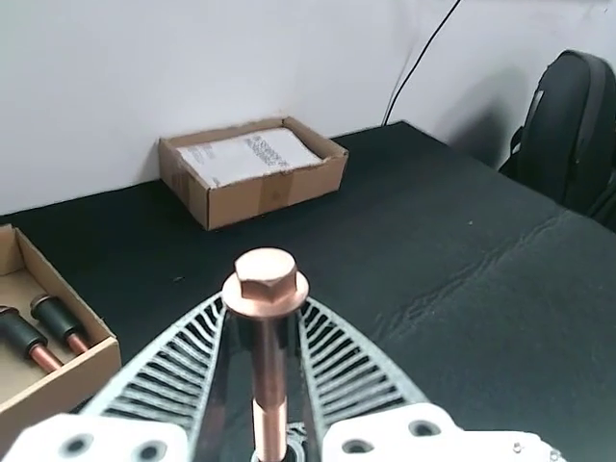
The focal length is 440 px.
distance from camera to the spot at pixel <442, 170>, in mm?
681 mm from the camera.
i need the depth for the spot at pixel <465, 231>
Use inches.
Somewhere near 21.6 in.
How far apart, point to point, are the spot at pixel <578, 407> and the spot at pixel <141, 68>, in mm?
roughly 497 mm
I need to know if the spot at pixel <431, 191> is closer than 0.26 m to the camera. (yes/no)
No.
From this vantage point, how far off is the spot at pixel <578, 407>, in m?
About 0.366 m from the camera.
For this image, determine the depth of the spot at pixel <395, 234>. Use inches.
20.1 in, roughly.
